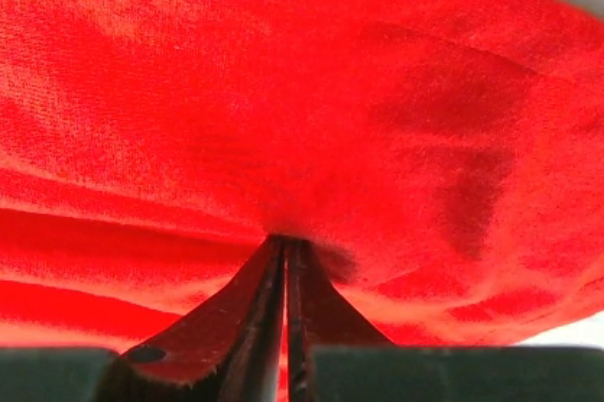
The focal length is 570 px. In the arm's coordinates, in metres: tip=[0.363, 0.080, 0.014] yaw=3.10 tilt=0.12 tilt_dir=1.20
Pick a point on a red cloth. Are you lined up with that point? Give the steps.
Red cloth: at (94, 93)
Spot straight below the gripper: (286, 246)
Gap right in the image ≈ -0.030 m
Gap up in the image ≈ 0.063 m
Image right, in the arm's axes = (cos(yaw), sin(yaw)) = (cos(3.10), sin(3.10)) = (-0.999, 0.042)
Image up, in the arm's axes = (-sin(yaw), cos(yaw)) = (-0.042, -0.999)
Move = gap right × image right + gap up × image up = -0.030 × (-0.999, 0.042) + 0.063 × (-0.042, -0.999) = (0.027, -0.064) m
New position = tip + move = (0.363, 0.080) + (0.027, -0.064) = (0.390, 0.016) m
Length of the move = √(0.027² + (-0.064)²) = 0.069 m
Lined up (within 0.02 m)? 0.069 ≥ 0.02, so no
